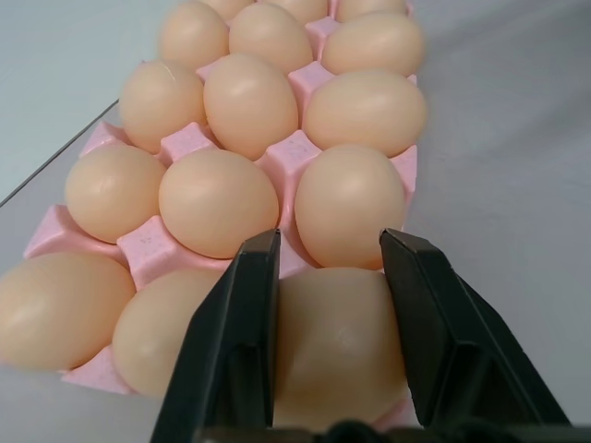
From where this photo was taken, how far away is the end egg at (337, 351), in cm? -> 7.7 cm
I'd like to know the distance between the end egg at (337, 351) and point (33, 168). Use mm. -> 204 mm
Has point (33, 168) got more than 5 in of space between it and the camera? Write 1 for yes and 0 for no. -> 1
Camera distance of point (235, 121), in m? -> 0.141 m
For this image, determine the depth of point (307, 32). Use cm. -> 18.7 cm
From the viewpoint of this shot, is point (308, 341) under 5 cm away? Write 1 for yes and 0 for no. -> 0
